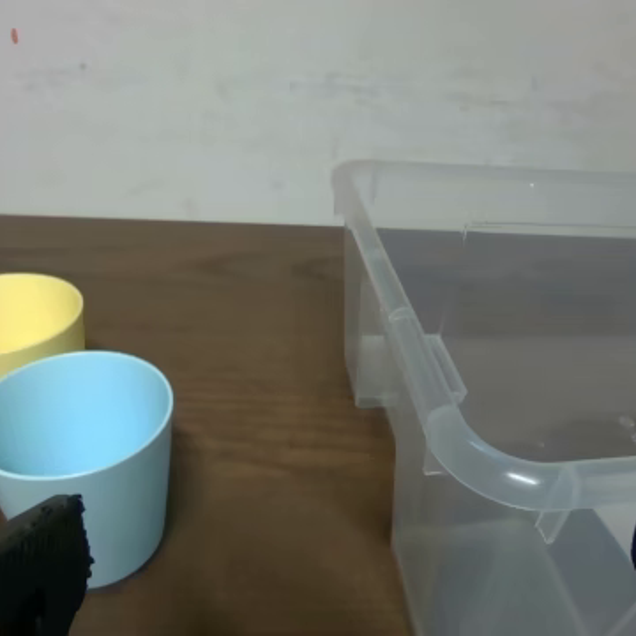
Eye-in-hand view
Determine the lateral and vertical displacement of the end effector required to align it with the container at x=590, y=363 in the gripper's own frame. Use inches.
7 inches to the right and 6 inches down
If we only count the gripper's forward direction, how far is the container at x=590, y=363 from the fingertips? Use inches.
12 inches
